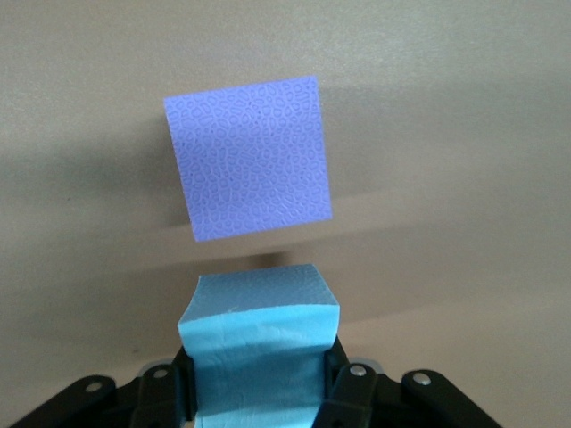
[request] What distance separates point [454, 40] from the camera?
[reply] ~0.19 m
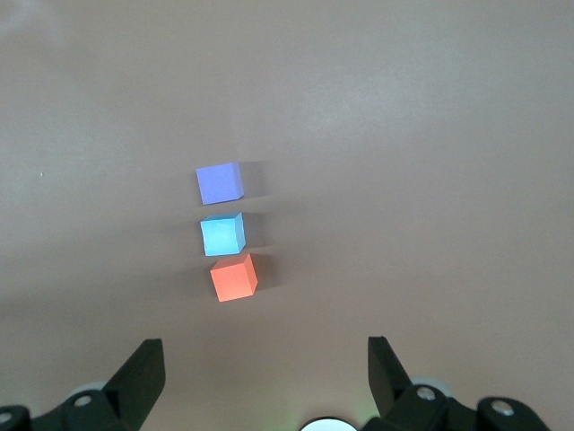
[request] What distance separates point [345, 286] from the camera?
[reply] ~0.65 m
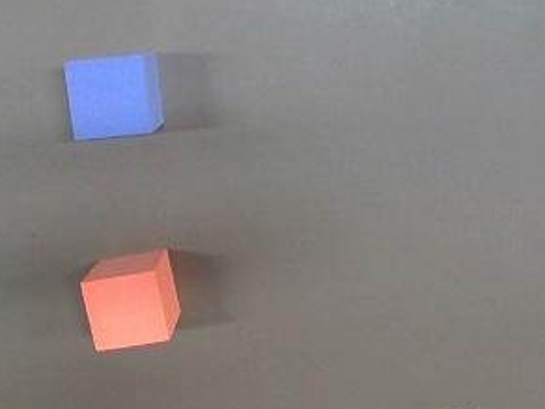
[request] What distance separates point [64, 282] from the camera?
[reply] ~0.65 m
